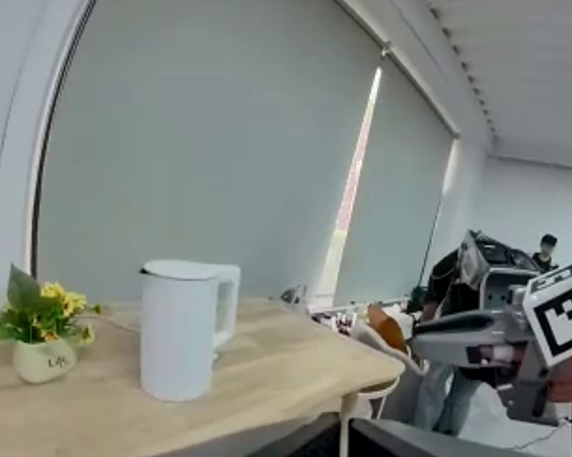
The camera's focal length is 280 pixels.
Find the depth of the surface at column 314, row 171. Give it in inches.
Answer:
68.3 inches.
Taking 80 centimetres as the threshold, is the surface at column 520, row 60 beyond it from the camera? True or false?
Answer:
True.
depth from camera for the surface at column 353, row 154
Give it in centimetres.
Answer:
194.1 centimetres.
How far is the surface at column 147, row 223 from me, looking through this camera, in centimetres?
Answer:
116.5 centimetres.
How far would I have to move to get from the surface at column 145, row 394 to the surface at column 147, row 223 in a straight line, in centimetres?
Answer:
83.3 centimetres.
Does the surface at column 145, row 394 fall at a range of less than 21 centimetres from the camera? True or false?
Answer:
False.
